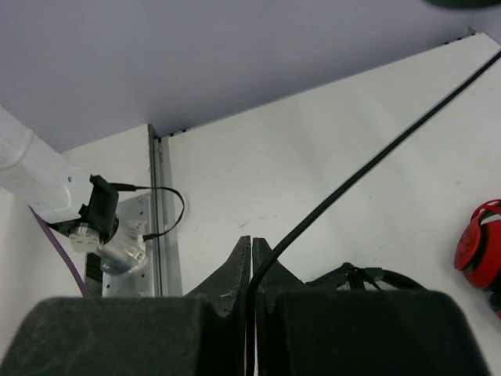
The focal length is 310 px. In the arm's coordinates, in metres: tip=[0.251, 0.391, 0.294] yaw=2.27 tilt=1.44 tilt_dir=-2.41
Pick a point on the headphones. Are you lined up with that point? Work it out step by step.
Headphones: pixel (477, 258)
Going straight down, the gripper lands at: (301, 337)
Gap right in the image ≈ 0.210 m
Gap up in the image ≈ 0.062 m
Image right, in the arm's axes = (cos(yaw), sin(yaw)) = (cos(2.27), sin(2.27)) = (-0.644, 0.765)
Image up, in the arm's axes = (-sin(yaw), cos(yaw)) = (-0.765, -0.644)
Move = gap right × image right + gap up × image up = 0.210 × (-0.644, 0.765) + 0.062 × (-0.765, -0.644) = (-0.183, 0.121) m
Goal = tip + move = (0.251, 0.391) + (-0.183, 0.121) = (0.068, 0.512) m
Length of the move = √((-0.183)² + 0.121²) = 0.219 m
Lined up (within 0.02 m)? 0.219 ≥ 0.02, so no
